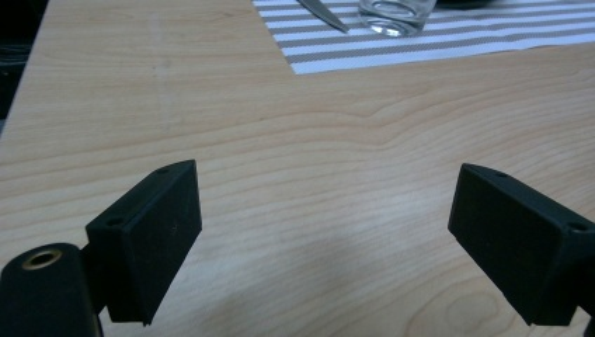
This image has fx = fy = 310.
Q: Of the spot at [104, 61] and the spot at [122, 157], which is a longer way from the camera? Use a full sentence.
A: Of the spot at [104, 61] and the spot at [122, 157], the one farther from the camera is the spot at [104, 61].
Q: Which one is farther, camera-wise: the spot at [223, 70] or the spot at [564, 52]? Use a full sentence.
A: Seen from the camera, of the spot at [223, 70] and the spot at [564, 52] the further one is the spot at [564, 52].
Q: Checking: how far is the spot at [77, 94] from the spot at [564, 52]? Use a full sentence.
A: Between the spot at [77, 94] and the spot at [564, 52], the distance is 40.6 centimetres.
Q: Depth of the spot at [77, 94] minus depth of the spot at [79, 188]? Use a full sentence.
A: The range offset of the spot at [77, 94] beyond the spot at [79, 188] is 4.1 centimetres.
Q: What distance is there between the spot at [104, 61] and the spot at [223, 70]? Use a full sentence.
A: The estimated distance from the spot at [223, 70] to the spot at [104, 61] is 8.2 centimetres.
Q: Looking at this photo, what's the depth of the spot at [211, 38]? Use a full sentence.
A: Looking through the camera, the spot at [211, 38] is about 24.2 centimetres away.
